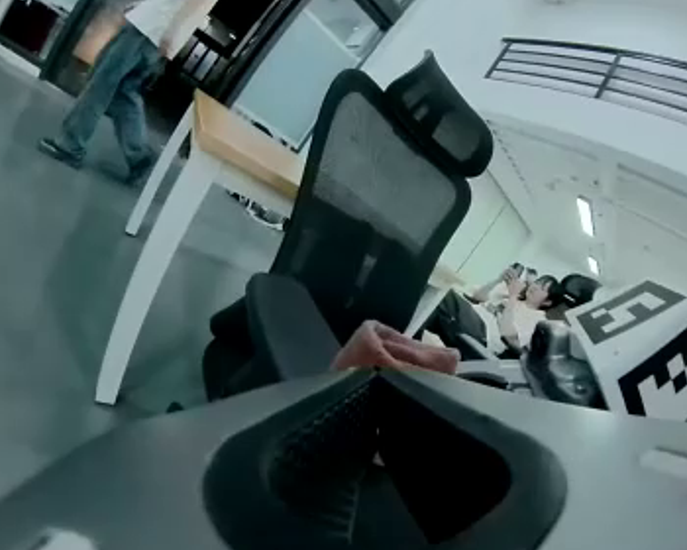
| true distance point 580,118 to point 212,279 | 321 centimeters |
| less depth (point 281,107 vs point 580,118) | point 580,118 |
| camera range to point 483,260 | 556 centimeters |
